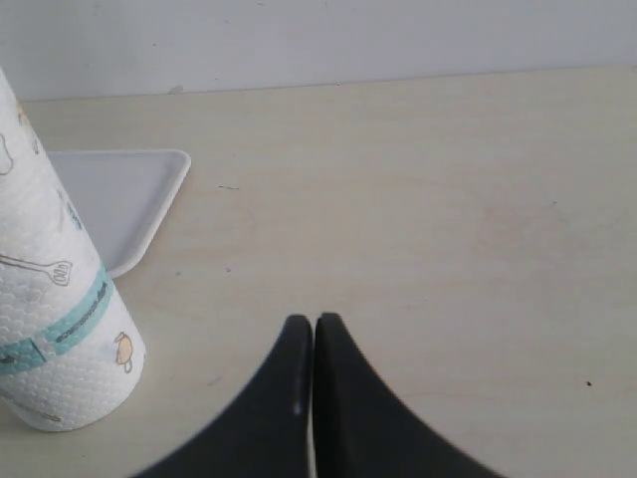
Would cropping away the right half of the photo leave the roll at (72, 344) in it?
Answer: yes
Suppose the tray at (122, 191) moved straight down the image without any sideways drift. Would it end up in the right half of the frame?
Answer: no
